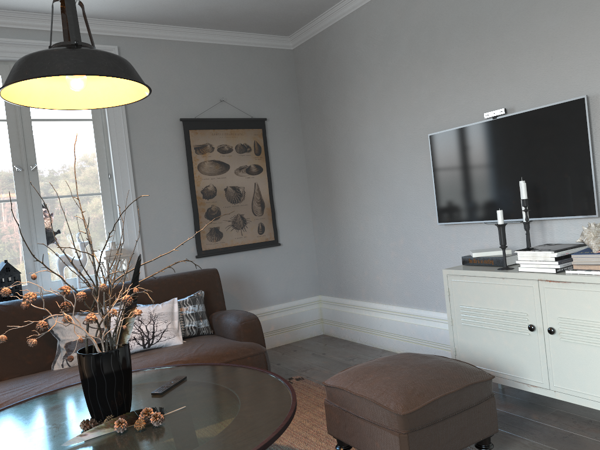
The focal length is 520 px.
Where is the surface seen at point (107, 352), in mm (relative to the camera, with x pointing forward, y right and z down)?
(1795, -665, 452)

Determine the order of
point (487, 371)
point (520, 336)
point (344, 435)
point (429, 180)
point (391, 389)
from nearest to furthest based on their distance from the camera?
1. point (391, 389)
2. point (344, 435)
3. point (520, 336)
4. point (487, 371)
5. point (429, 180)

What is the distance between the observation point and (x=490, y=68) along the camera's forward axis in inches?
120

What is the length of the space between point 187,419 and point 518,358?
1.60 m

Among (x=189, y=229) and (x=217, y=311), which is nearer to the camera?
(x=217, y=311)

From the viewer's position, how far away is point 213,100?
4.38 meters

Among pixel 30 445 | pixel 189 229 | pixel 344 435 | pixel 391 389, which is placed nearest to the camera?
pixel 30 445

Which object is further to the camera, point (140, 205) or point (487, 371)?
point (140, 205)

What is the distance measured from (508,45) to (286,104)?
7.35 ft

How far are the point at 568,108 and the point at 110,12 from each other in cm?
309

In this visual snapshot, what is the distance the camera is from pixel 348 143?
168 inches

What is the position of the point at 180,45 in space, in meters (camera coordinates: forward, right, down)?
(4.24, -0.98, -1.43)

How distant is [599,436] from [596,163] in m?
1.29

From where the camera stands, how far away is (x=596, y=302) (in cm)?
215

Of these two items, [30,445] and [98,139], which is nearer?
[30,445]

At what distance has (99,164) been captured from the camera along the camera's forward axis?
3915 millimetres

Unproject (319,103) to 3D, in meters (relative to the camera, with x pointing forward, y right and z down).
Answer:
(4.54, 0.17, -1.03)

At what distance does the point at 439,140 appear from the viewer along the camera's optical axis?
3.39 metres

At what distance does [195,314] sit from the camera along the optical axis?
337 centimetres

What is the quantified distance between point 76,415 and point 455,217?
7.97ft

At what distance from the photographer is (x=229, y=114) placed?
4.45 metres

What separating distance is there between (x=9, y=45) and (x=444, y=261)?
3328 millimetres

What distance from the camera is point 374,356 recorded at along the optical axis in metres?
3.94
